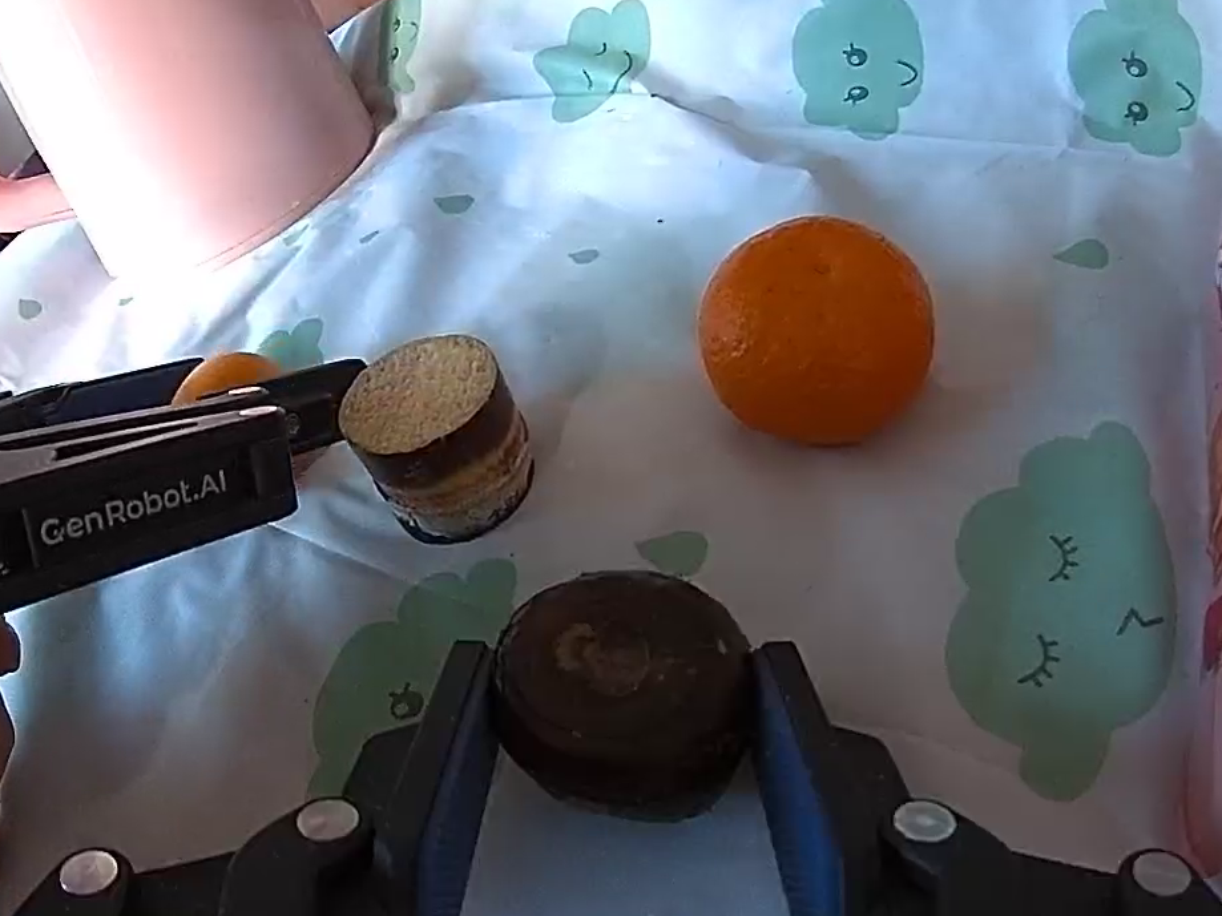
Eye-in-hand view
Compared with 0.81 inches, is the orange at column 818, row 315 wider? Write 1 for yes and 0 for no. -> 1
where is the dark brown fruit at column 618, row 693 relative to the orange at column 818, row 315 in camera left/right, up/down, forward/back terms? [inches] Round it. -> left 1, down 2 and back 1
